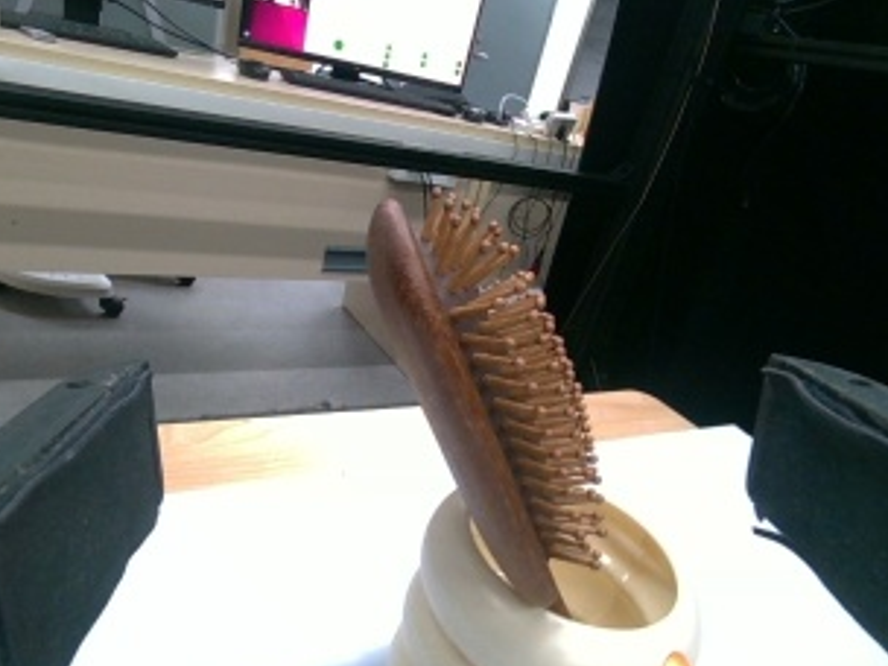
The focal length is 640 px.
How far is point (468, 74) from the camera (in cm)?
173.3
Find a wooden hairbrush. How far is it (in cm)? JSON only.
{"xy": [477, 346], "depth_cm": 14.8}
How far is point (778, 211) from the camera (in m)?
1.295
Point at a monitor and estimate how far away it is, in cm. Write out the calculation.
Pixel: (395, 36)
Opposite edges: (240, 42), (471, 42)
Size in pixels = 471 - 240 = 231 px
Real size: about 60.6 cm
Distance = focal length * real size / size in pixels = 640 * 60.6 / 231 = 167.9 cm
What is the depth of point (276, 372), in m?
1.728
